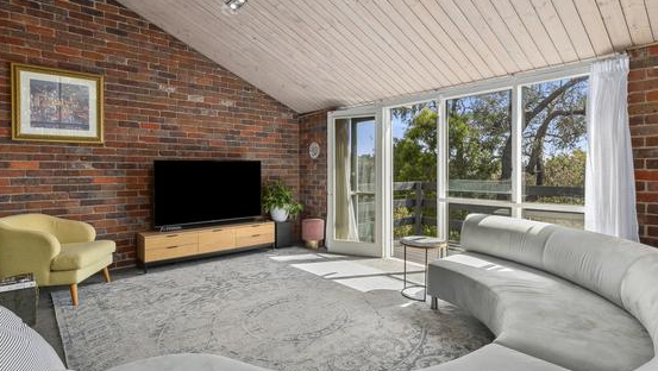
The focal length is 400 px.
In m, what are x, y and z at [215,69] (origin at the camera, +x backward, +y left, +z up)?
(-5.60, 1.56, 1.60)

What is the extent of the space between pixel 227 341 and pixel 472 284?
1.72 m

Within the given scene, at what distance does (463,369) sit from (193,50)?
5178mm

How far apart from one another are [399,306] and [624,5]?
274 cm

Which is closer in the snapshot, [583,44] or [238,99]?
[583,44]

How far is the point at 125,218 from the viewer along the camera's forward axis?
4867 millimetres

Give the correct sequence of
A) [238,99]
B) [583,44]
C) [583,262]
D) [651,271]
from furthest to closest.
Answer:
[238,99]
[583,44]
[583,262]
[651,271]

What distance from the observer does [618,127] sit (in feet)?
10.0

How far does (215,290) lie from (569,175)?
138 inches

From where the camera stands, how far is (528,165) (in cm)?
388

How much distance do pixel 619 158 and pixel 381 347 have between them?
2.35m

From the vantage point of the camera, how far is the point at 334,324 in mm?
2990

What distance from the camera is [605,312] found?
201 cm

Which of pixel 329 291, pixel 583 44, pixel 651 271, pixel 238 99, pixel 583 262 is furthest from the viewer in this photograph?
pixel 238 99

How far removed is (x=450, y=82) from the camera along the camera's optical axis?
4.32 m

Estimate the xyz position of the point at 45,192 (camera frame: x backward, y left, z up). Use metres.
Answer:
(-4.33, 3.01, -0.07)

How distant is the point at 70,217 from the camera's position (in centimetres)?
449

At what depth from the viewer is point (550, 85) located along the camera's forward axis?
3.71 meters

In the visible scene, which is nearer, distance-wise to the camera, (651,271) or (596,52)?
(651,271)

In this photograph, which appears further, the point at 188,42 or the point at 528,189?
the point at 188,42

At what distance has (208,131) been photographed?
5.54 metres

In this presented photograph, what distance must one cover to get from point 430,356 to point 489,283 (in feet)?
1.98

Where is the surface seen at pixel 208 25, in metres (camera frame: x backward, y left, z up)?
(-4.67, 1.38, 1.84)
